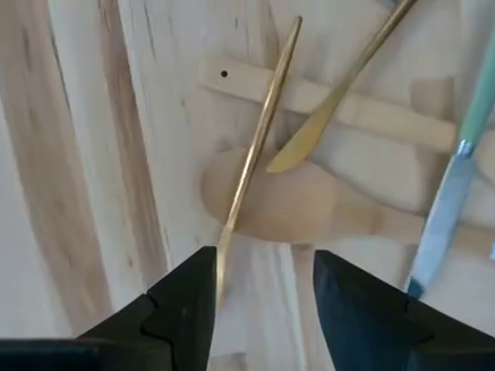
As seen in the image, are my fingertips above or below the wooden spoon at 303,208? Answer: Below.
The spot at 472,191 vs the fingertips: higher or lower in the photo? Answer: Higher.
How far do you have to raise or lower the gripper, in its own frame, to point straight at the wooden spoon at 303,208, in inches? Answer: 1.2 in down.
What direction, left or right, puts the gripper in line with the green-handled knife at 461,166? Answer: Right.
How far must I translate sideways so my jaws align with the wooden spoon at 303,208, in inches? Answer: 1.5 in to the right.
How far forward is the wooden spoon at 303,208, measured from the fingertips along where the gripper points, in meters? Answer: 0.138 m.
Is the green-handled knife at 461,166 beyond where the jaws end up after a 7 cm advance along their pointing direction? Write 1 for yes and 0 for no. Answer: 1
